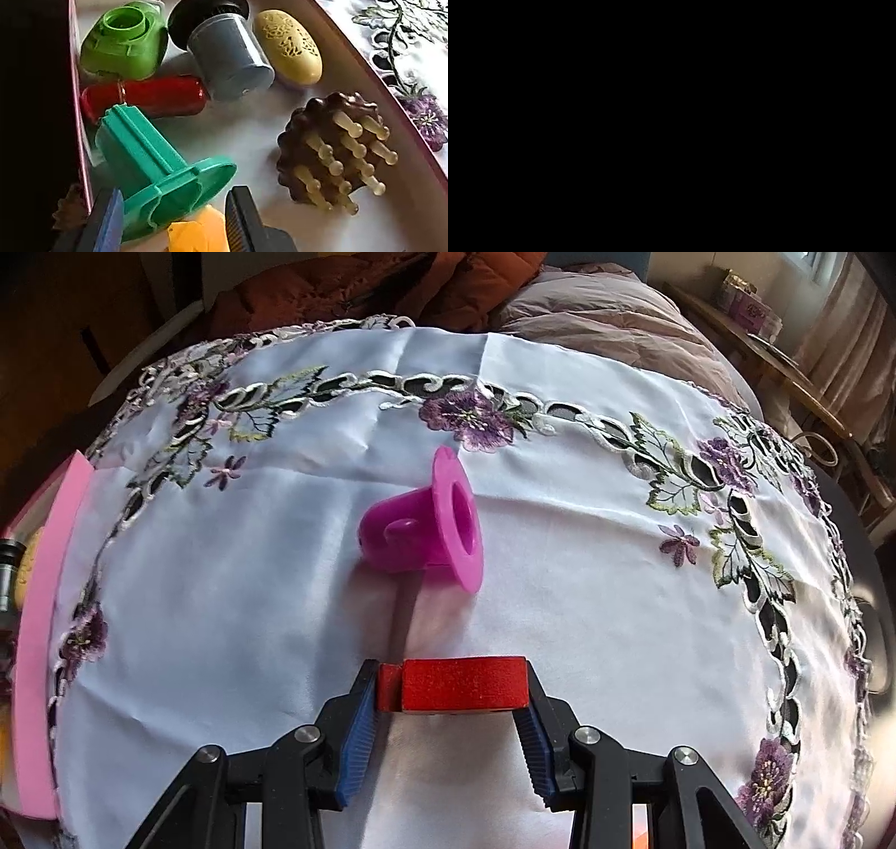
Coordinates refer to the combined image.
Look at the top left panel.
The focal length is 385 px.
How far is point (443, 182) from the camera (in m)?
0.176
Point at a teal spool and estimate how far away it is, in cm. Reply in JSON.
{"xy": [161, 170], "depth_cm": 17.2}
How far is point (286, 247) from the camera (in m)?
0.085
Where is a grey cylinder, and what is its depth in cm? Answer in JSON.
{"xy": [226, 48], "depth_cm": 22.9}
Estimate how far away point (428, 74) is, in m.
0.283
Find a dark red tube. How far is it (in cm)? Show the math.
Position in the image: (148, 95)
Edge pixels: (80, 106), (205, 92)
Size in pixels = √((205 − 80)² + (106 − 92)²) = 126 px
Physical size ≈ 7.3 cm
Distance from the camera = focal length × physical size / size in pixels = 385 × 7.3 / 126 = 22.3 cm
